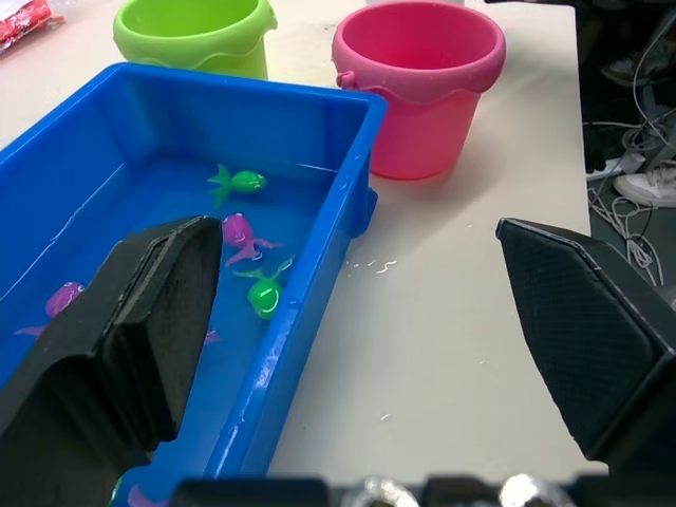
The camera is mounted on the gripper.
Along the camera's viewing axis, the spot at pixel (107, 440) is 6.0 cm out.
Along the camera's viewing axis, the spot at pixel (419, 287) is 26.0 cm out.
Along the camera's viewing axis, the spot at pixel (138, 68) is 28.0 cm out.
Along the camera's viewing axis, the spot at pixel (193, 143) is 30.5 cm out.
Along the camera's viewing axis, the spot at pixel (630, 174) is 131.1 cm out.
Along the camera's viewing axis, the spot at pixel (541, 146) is 34.5 cm out.
